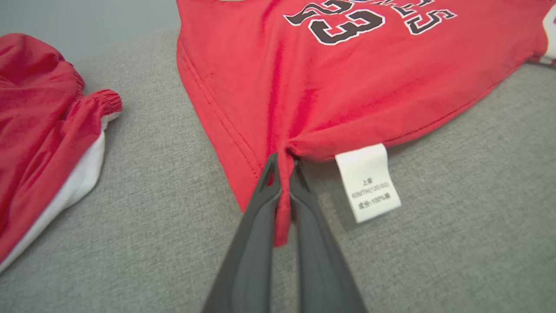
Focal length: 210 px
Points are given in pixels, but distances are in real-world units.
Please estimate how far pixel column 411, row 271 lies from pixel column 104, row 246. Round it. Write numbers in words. Sixteen centimetres.
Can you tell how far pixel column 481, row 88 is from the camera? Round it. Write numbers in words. Fifteen centimetres.
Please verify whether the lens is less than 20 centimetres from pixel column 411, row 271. Yes.
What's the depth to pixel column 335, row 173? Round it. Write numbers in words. Thirteen centimetres.
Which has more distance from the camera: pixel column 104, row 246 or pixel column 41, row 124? Pixel column 41, row 124.
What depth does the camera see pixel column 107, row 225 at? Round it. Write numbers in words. Twelve centimetres.
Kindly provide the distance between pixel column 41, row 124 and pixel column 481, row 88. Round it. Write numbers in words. Thirty-one centimetres.
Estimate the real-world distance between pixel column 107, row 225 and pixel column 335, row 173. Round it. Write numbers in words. Fourteen centimetres.
